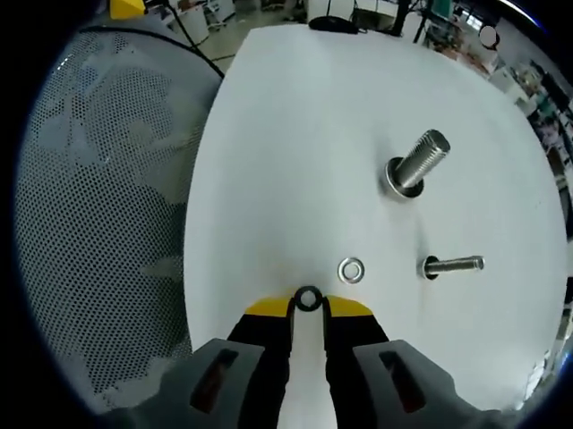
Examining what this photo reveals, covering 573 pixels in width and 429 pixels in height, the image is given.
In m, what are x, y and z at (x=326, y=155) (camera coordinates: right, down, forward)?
(0.023, -0.052, 0.157)

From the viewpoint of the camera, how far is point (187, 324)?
0.120m

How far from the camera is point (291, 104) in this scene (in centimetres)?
17.7

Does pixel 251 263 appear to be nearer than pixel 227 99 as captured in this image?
Yes

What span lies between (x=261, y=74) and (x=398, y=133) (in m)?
0.188

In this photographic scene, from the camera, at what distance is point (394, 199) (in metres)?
0.144

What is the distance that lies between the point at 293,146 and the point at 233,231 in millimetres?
89

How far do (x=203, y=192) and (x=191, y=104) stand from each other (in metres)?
0.138

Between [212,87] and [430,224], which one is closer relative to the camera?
[430,224]

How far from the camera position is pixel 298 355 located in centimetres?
11.2

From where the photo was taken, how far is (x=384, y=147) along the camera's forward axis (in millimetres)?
160

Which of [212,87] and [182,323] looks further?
[212,87]

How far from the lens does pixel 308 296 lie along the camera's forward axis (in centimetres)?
12.3

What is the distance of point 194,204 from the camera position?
0.476ft

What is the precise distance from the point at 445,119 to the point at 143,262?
0.388 m

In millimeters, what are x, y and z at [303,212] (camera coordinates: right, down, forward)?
(4, -2, 142)

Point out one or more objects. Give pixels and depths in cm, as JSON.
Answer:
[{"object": "dark washer", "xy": [308, 298], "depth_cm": 12.3}, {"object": "white worktop", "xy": [287, 161], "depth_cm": 15.5}, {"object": "thinner stud", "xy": [454, 264], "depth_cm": 8.8}, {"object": "large threaded stud", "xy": [418, 164], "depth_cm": 10.3}]

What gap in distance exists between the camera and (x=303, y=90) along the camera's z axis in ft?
0.604
